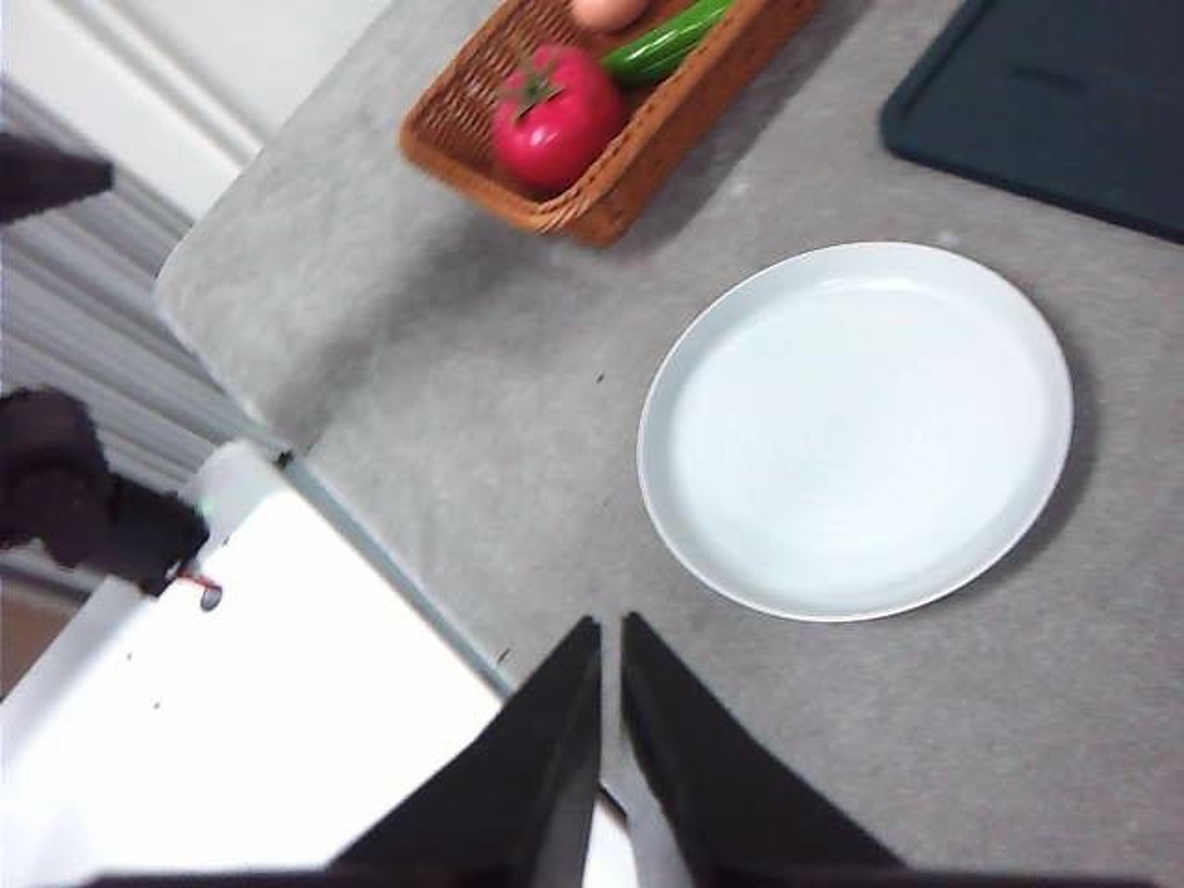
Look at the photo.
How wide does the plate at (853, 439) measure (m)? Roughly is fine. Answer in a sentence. The breadth of the plate at (853, 439) is about 0.18 meters.
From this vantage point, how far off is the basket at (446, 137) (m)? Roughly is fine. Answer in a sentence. The basket at (446, 137) appears at a camera distance of 0.57 meters.
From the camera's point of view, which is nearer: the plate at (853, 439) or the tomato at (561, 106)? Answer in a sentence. For the plate at (853, 439) versus the tomato at (561, 106), closer to the camera is the plate.
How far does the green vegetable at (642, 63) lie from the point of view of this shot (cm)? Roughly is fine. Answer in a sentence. In camera coordinates, the green vegetable at (642, 63) has a depth of 51 centimeters.
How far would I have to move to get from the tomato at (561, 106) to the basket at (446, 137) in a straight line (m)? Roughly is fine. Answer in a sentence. The distance from the tomato at (561, 106) to the basket at (446, 137) is 0.13 meters.
